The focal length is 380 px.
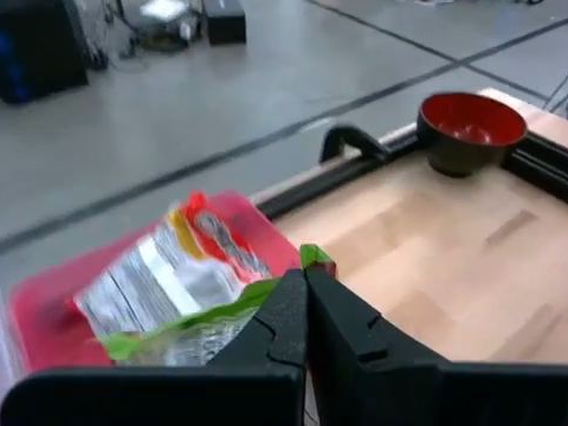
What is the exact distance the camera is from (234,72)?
8.311 feet

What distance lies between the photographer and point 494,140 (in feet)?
1.56

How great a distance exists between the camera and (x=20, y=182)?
1631 millimetres

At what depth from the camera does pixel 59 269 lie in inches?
10.31

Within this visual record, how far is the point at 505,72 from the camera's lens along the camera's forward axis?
2786 millimetres

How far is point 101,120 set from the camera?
203.4 centimetres

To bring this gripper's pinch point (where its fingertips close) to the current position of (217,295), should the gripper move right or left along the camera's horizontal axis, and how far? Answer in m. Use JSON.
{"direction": "left", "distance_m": 0.043}

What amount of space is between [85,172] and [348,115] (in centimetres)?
141.9

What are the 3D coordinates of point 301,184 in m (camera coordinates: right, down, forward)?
(0.018, -0.032, 0.428)

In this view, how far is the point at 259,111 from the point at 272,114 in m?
0.08

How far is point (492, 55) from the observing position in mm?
2998

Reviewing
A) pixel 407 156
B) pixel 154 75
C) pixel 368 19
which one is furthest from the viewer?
pixel 368 19

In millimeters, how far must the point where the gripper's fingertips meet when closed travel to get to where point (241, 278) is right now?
132

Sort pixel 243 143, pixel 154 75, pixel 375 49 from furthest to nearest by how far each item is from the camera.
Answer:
pixel 375 49, pixel 154 75, pixel 243 143

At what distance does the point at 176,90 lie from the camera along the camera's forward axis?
232.6cm

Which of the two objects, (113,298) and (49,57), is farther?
(49,57)

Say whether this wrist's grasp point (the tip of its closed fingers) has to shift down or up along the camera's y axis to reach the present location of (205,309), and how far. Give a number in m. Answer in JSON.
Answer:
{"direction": "down", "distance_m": 0.030}

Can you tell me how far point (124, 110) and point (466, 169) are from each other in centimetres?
206.9

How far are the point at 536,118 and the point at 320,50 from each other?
8.285 ft

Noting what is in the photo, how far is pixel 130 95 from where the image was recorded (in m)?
2.25

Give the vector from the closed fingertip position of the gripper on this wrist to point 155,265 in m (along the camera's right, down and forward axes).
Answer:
(-0.077, 0.009, 0.101)

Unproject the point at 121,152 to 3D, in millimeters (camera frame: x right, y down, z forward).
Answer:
(-800, -299, 1842)

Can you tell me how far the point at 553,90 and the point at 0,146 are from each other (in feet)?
10.90

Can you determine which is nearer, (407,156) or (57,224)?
(407,156)

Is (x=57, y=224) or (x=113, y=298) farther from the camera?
(x=57, y=224)

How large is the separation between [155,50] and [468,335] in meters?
2.94

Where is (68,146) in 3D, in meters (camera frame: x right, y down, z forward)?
(-1.075, -0.333, 1.847)
